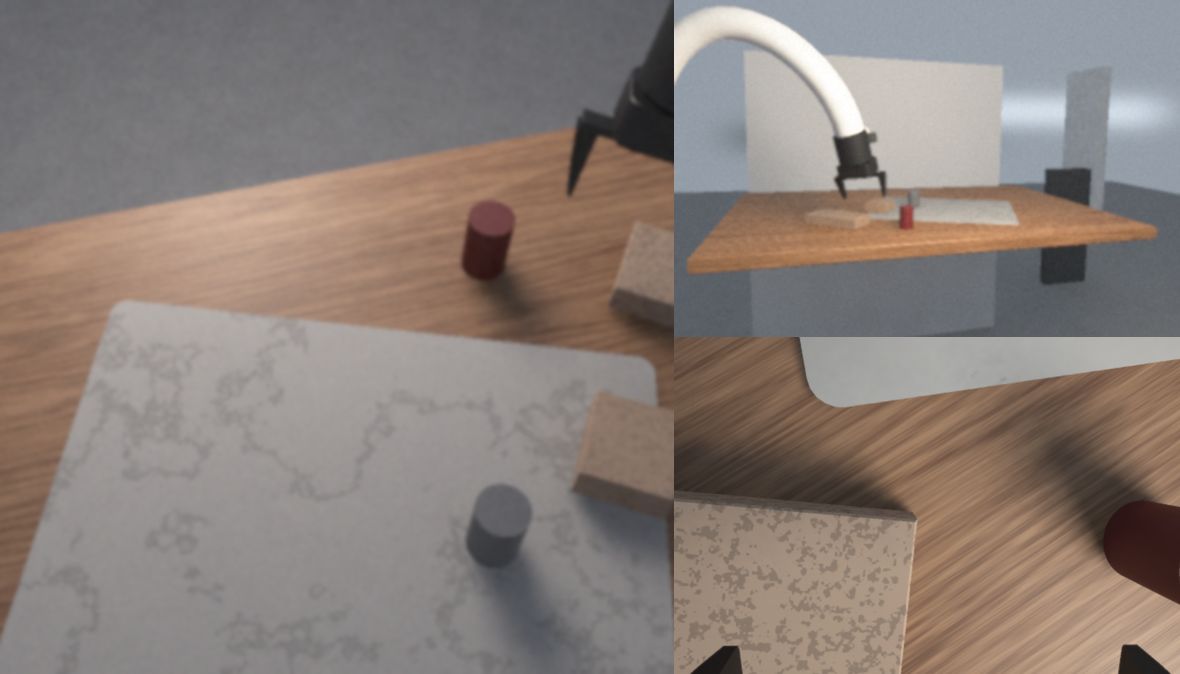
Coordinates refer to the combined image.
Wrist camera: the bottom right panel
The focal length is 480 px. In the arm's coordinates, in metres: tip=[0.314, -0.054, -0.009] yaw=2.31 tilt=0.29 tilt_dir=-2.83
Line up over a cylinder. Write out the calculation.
Cylinder: pixel (1169, 553)
Going straight down, the gripper lands at: (911, 590)
Error right in the image: about 0.076 m
Error up in the image: about 0.020 m
Image right, in the arm's axes = (cos(yaw), sin(yaw)) = (cos(2.31), sin(2.31)) = (-0.674, 0.739)
Image up, in the arm's axes = (-sin(yaw), cos(yaw)) = (-0.739, -0.674)
Move = error right * image right + error up * image up = 0.076 * (-0.674, 0.739) + 0.020 * (-0.739, -0.674) = (-0.066, 0.043) m
Target = tip + move = (0.314, -0.054) + (-0.066, 0.043) = (0.248, -0.011) m
Distance to move = sqrt((-0.066)^2 + 0.043^2) = 0.079 m
Lined up before moving (within 0.02 m)? 0.079 >= 0.02, so no
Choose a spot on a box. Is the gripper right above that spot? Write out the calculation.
Box: pixel (791, 584)
Going straight down, the gripper lands at: (911, 590)
Error right in the image: about -0.039 m
Error up in the image: about 0.010 m
Image right, in the arm's axes = (cos(yaw), sin(yaw)) = (cos(2.31), sin(2.31)) = (-0.674, 0.739)
Image up, in the arm's axes = (-sin(yaw), cos(yaw)) = (-0.739, -0.674)
Move = error right * image right + error up * image up = -0.039 * (-0.674, 0.739) + 0.010 * (-0.739, -0.674) = (0.019, -0.036) m
Target = tip + move = (0.314, -0.054) + (0.019, -0.036) = (0.333, -0.090) m
Distance to move = sqrt(0.019^2 + (-0.036)^2) = 0.041 m
Lined up (within 0.02 m)? 0.041 >= 0.02, so no
